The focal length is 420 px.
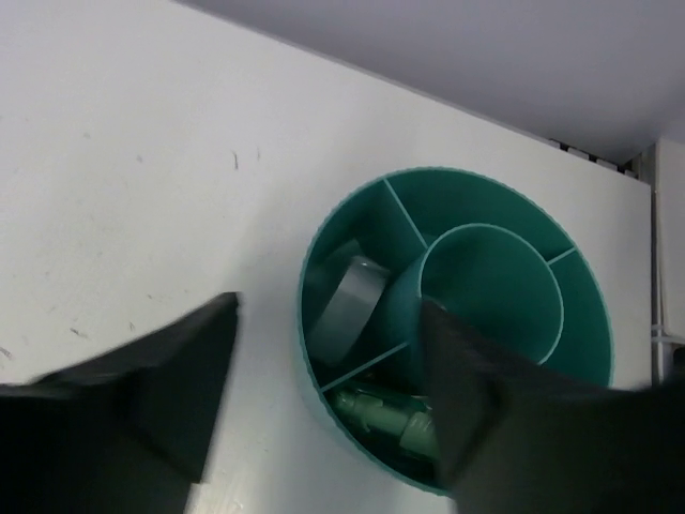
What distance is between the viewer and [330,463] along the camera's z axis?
0.786ft

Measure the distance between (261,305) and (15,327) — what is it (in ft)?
0.453

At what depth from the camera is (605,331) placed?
0.615 ft

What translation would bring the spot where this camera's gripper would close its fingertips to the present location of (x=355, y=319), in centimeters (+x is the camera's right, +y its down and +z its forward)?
(1.2, 0.9, 3.6)

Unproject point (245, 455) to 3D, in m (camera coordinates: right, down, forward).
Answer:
(-0.054, 0.109, 0.233)

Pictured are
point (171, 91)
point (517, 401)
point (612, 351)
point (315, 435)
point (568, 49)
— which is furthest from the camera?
point (568, 49)

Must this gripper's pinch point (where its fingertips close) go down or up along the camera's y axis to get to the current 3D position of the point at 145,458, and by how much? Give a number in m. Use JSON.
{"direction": "down", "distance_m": 0.022}

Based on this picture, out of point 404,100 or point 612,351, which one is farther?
point 404,100

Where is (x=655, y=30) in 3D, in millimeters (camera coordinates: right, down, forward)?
(229, -169, 305)

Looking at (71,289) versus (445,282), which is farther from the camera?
(71,289)

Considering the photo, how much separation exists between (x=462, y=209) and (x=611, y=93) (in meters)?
0.235

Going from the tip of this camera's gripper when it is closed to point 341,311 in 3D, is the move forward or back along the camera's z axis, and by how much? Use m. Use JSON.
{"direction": "forward", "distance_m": 0.036}

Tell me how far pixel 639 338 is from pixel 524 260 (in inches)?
7.84

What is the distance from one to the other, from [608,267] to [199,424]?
32.8cm

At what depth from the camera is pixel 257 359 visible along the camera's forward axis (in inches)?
9.98

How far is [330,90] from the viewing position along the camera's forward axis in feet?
1.110

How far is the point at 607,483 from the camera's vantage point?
4.7 centimetres

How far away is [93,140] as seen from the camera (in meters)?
0.286

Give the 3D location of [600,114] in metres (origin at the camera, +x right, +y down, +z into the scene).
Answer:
(0.234, -0.133, 0.376)

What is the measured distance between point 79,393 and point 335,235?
6.41 inches

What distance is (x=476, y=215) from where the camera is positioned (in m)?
0.234

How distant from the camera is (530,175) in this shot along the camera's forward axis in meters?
0.345

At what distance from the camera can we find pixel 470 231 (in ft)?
0.583

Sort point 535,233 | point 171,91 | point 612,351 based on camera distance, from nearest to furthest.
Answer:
point 612,351, point 535,233, point 171,91

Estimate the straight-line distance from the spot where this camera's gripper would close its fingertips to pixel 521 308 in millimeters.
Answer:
96

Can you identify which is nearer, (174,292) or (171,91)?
(174,292)

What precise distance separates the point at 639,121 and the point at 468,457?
0.408 meters
